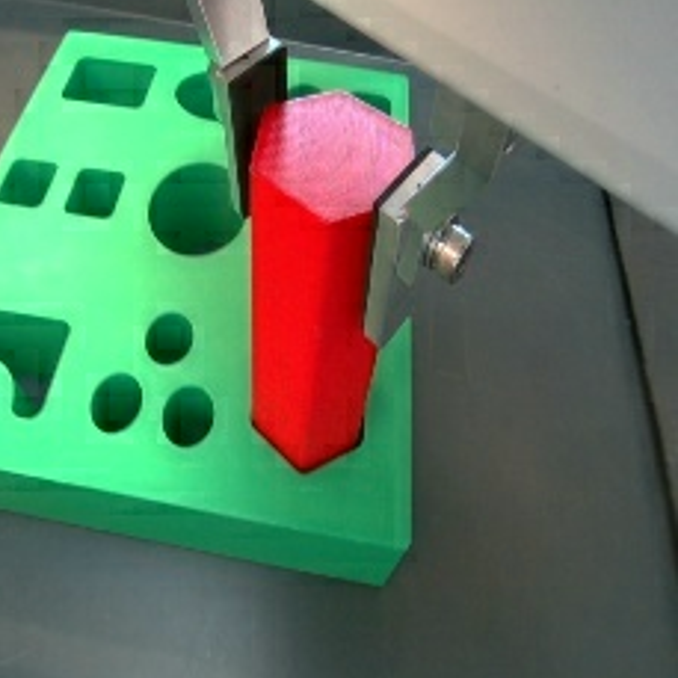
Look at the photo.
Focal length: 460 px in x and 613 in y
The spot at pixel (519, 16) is 189 millimetres above the table.
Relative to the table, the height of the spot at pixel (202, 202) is 30 millimetres.
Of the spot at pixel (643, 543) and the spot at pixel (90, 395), the spot at pixel (90, 395) is higher.
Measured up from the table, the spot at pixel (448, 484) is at 0 millimetres.
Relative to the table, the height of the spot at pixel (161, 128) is 50 millimetres.
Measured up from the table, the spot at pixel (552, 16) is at 191 millimetres.
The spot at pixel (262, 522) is 49 millimetres above the table.
